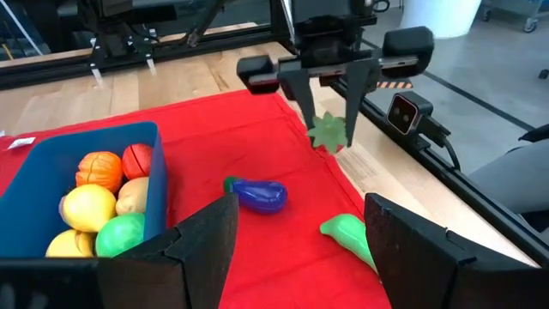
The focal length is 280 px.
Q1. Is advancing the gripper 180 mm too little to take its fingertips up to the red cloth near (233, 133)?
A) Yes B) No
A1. A

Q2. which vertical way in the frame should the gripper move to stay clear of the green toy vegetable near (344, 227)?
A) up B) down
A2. A

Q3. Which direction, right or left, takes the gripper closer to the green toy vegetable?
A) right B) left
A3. A

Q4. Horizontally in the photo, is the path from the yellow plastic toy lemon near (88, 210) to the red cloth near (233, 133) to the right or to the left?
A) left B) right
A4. B

